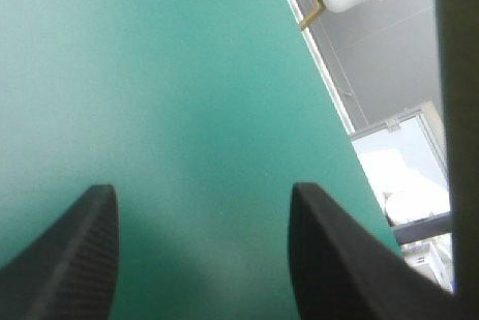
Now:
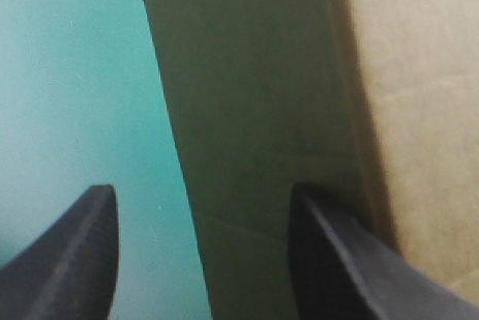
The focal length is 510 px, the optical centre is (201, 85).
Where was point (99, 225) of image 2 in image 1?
on the gripper
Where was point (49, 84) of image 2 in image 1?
[217, 49]
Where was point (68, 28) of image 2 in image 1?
out of view
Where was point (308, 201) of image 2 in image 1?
on the gripper
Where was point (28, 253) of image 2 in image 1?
on the gripper
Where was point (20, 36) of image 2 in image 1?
out of view
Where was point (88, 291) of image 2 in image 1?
on the gripper
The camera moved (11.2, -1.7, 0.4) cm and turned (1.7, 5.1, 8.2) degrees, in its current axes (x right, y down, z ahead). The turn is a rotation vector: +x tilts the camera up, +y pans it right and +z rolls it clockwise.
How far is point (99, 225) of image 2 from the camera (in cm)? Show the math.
Same point in image 1: it moves with the camera, so can't triangulate
Depth ≈ 10.0 cm
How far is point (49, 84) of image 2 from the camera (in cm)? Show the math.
Same point in image 1: (217, 49)
Lens distortion: small
Without the rotation = (217, 49) rotated by (-1.7, -5.1, -8.2) degrees = (168, 65)
Shift in x = 168 - 49 = 119 px
Pixels from centre = 168 - 201 = -33 px
Depth = (focal length × move right - pixels from centre × move ahead) / shift = (510 × 11.2 - (-33) × 0.4) / 119 = (5712 - (-13.2)) / 119 = 5725.2 / 119 = 48.1 cm
